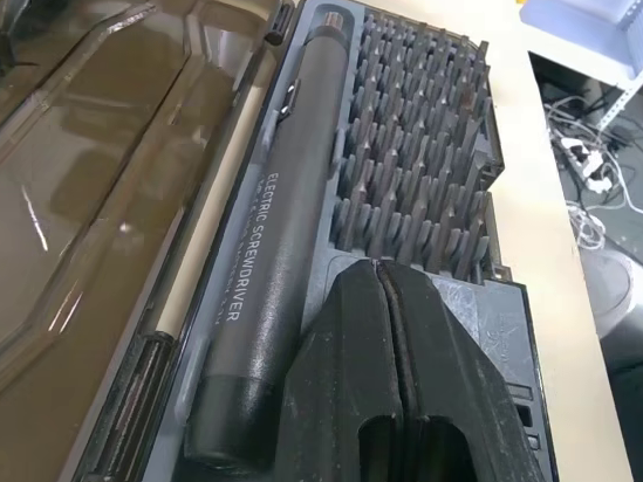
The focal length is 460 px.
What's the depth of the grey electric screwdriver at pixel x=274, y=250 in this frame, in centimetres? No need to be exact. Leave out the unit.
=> 10
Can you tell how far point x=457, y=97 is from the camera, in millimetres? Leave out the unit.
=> 162
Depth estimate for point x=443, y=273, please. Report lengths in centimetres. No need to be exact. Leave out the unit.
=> 12
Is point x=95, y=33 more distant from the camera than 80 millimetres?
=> yes
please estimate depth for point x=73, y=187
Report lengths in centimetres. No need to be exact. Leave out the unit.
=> 12
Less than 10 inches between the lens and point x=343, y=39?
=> yes
